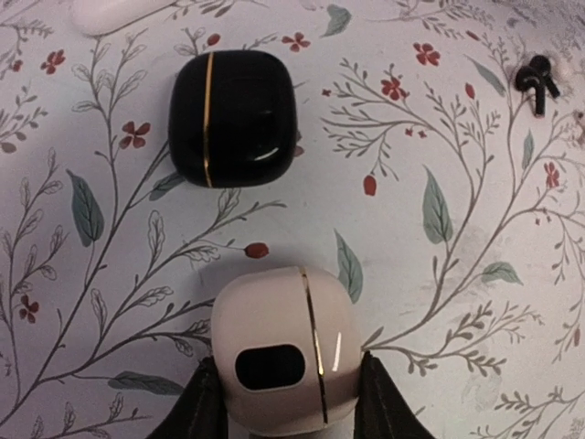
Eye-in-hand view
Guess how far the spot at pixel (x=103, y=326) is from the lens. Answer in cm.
Roughly 9.7 centimeters.
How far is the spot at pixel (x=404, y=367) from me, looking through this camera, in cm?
Roughly 10.3 centimeters.
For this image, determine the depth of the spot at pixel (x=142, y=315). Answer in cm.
Roughly 10.0 centimeters.
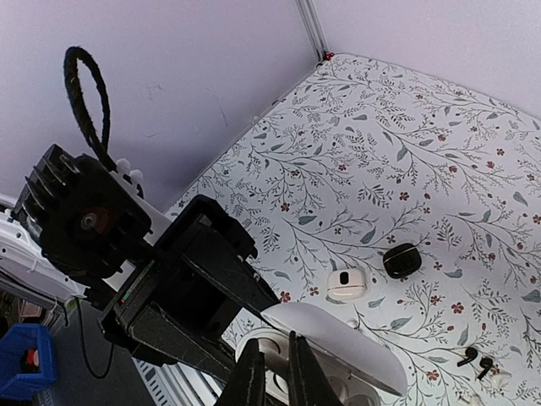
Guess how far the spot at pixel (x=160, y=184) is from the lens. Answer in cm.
Roughly 67.1 centimeters.
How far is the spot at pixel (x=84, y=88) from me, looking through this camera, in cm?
Roughly 44.8 centimeters.
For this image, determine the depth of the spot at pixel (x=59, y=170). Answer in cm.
Roughly 7.7 centimeters.
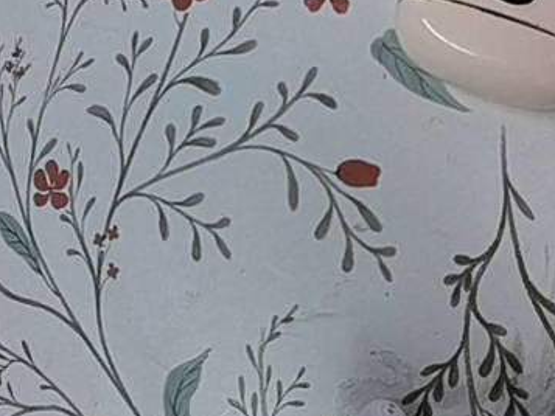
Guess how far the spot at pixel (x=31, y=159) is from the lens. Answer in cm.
Roughly 16.3 centimeters.
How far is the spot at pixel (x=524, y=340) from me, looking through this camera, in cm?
Roughly 12.2 centimeters.
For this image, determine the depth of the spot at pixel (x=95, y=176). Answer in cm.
Roughly 15.6 centimeters.
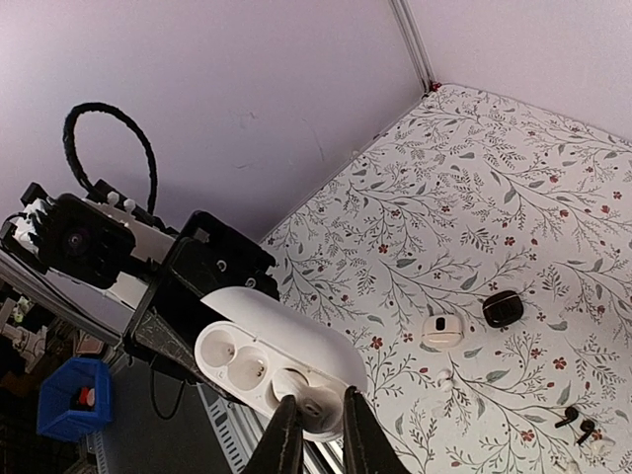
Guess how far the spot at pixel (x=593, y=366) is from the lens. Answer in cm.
Roughly 29.0 centimeters.
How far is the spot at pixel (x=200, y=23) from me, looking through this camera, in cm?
Roughly 50.3 centimeters.
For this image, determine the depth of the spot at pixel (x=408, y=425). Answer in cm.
Roughly 36.8 centimeters.
